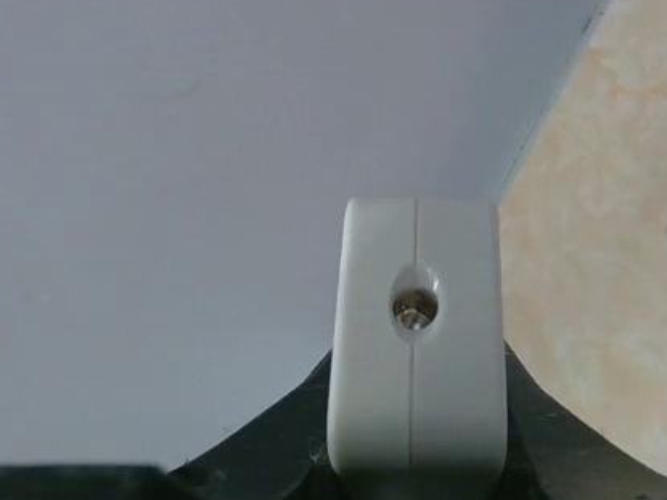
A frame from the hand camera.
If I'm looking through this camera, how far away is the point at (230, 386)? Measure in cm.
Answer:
about 53 cm
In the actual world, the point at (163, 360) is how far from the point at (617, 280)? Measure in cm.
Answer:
about 30 cm
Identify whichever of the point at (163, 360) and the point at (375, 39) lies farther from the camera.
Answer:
the point at (163, 360)
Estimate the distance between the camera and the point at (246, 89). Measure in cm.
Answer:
about 38 cm
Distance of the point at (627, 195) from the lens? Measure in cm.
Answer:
about 33 cm
